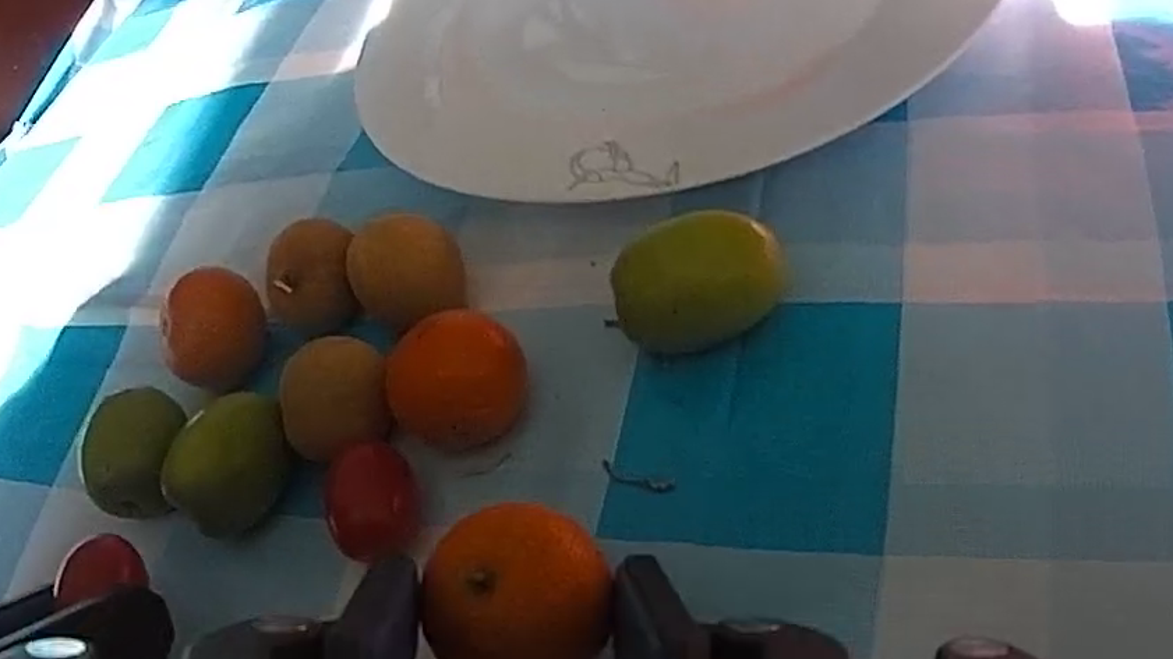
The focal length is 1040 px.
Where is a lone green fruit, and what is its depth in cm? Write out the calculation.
Pixel: (698, 280)
Edges: (616, 309), (782, 253)
Size in the image = √((782 - 616)² + (309 - 253)²) = 175 px
Actual size ≈ 3.6 cm
Depth = focal length · actual size / size in the image = 1040 · 3.6 / 175 = 21.4 cm
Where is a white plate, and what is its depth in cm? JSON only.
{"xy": [663, 95], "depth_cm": 27.0}
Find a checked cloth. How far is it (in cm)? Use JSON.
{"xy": [1151, 485], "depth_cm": 16.3}
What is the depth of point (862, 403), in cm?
19.8
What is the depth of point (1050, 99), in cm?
22.4
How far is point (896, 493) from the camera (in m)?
0.184
